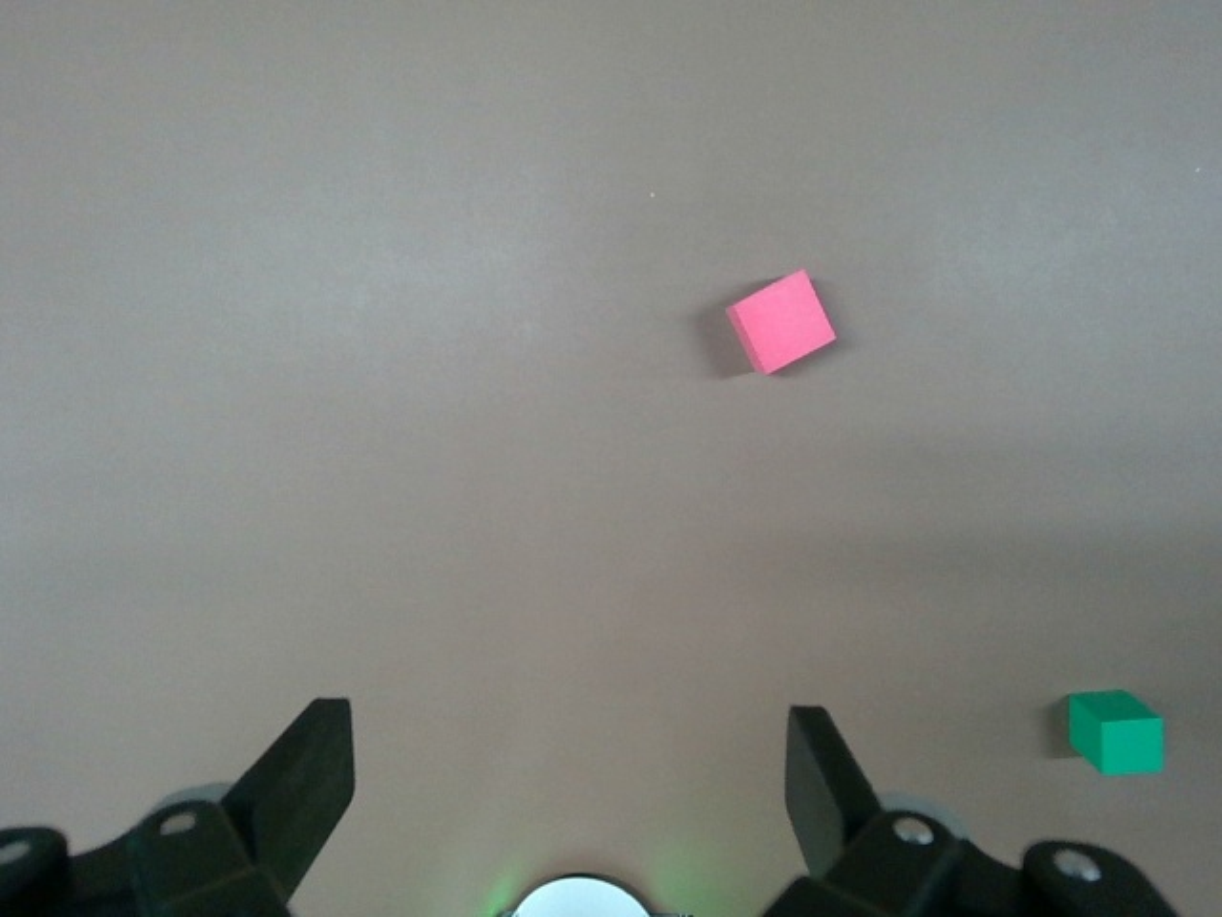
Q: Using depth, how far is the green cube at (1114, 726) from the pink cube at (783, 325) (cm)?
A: 44.1 cm.
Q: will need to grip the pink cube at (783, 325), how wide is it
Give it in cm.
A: 6.6 cm.
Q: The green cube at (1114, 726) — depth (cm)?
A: 61.8 cm.
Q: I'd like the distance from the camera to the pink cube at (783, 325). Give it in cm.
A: 56.4 cm.
